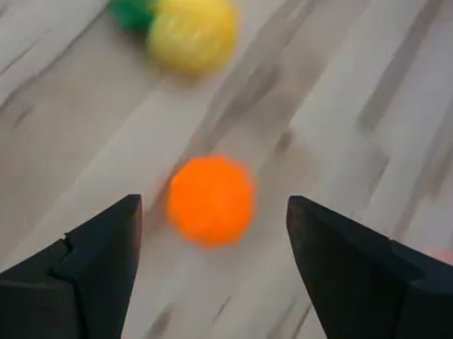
Operator: How far does the TCP still need to travel forward to reach the level of the orange fruit seen at (210,200)? Use cm.
Robot: 7
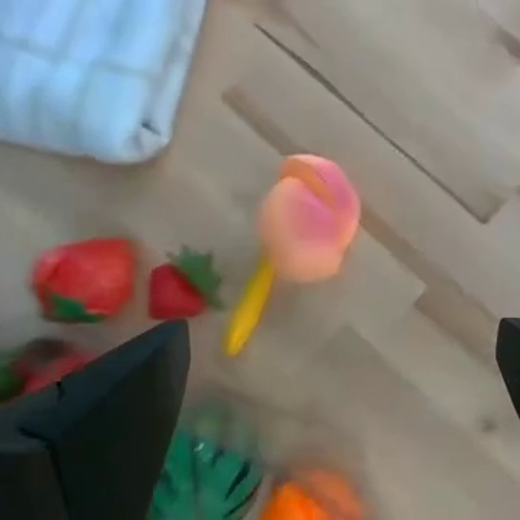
Operator: How far does the TCP still need to travel forward to reach the level of the strawberry seen at (185,282)? Use cm.
Robot: 12
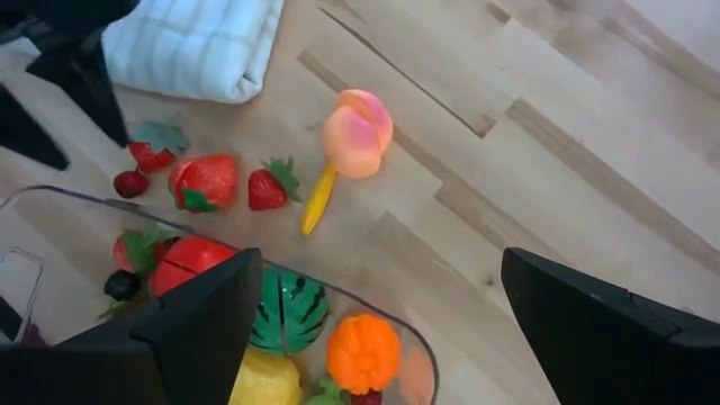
Operator: How far does the TCP still need to travel forward to reach the level of the pink-orange toy fruit seen at (358,124)? Use cm.
Robot: 16
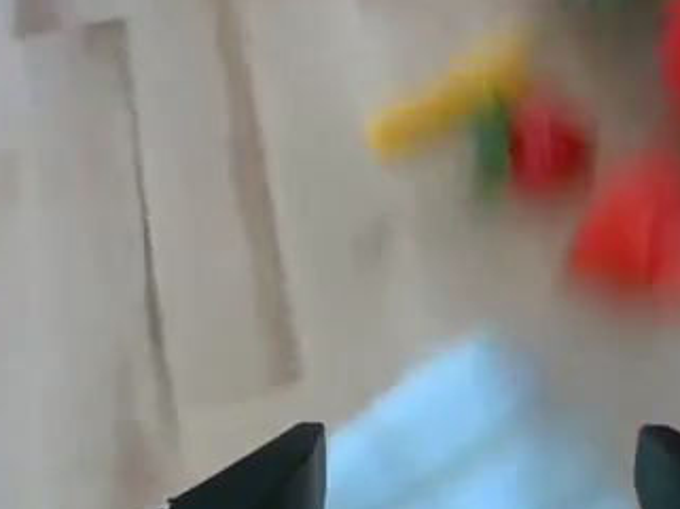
Operator: How far does the TCP still need to travel forward to reach the level of the strawberry seen at (657,238)? Use cm.
Robot: 11
